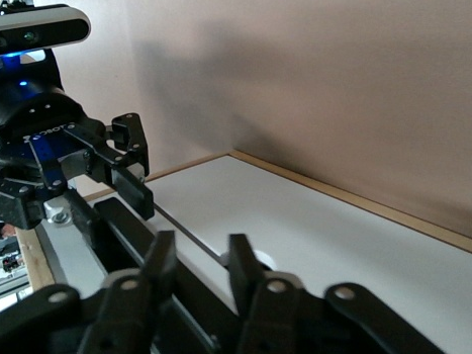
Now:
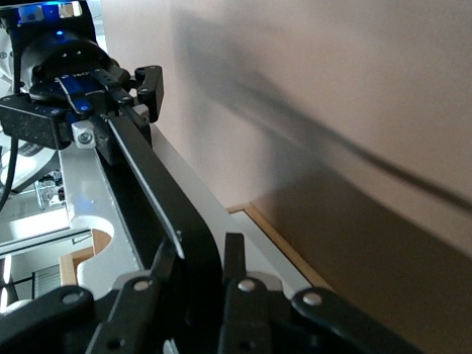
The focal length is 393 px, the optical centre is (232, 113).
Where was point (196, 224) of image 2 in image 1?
moved
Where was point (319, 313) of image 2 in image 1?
on the gripper
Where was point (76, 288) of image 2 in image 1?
on the gripper
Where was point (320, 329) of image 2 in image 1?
on the gripper
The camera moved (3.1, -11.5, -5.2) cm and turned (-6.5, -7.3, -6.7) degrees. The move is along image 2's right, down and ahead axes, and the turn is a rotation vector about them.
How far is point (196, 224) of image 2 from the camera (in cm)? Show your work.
Same point in image 1: it moved, so can't triangulate
Estimated depth ≈ 14.0 cm
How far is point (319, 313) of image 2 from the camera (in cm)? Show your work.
Same point in image 1: it moves with the camera, so can't triangulate
Estimated depth ≈ 10.4 cm
